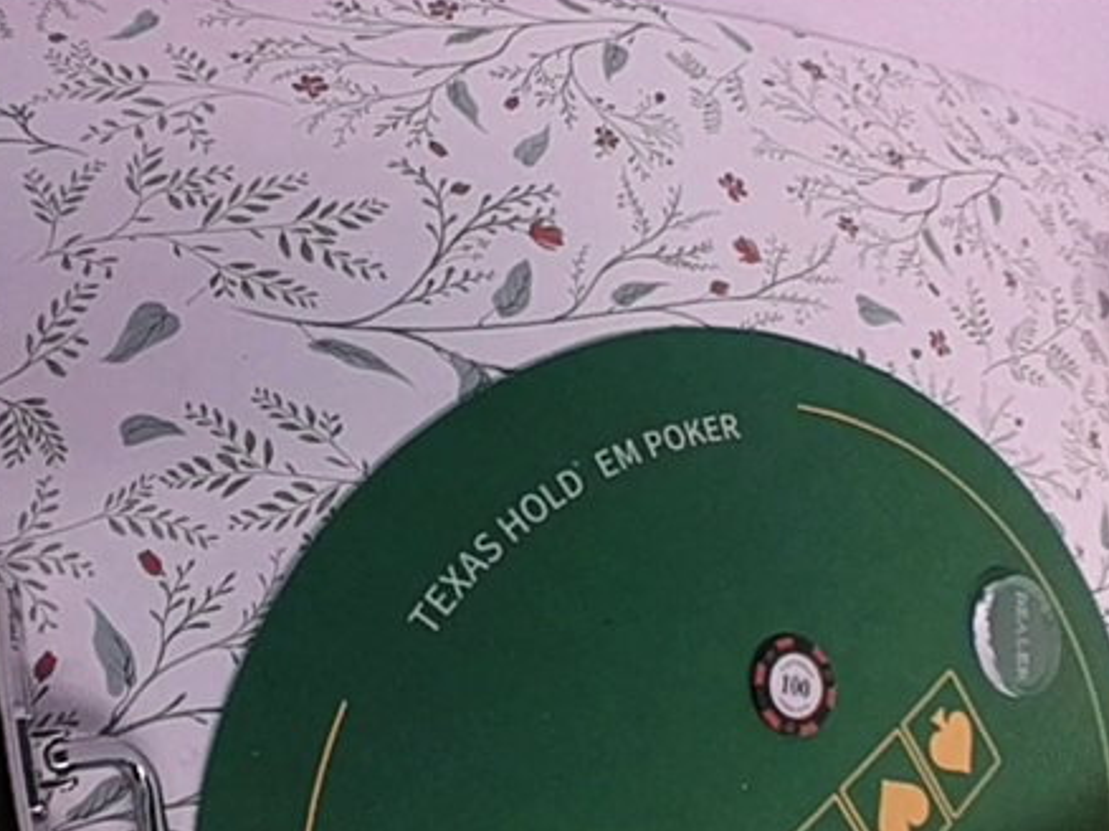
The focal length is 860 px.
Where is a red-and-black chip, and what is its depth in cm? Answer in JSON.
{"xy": [791, 682], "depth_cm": 33.2}
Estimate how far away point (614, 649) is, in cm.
31.4
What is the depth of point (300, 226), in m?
0.32
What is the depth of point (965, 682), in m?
0.37
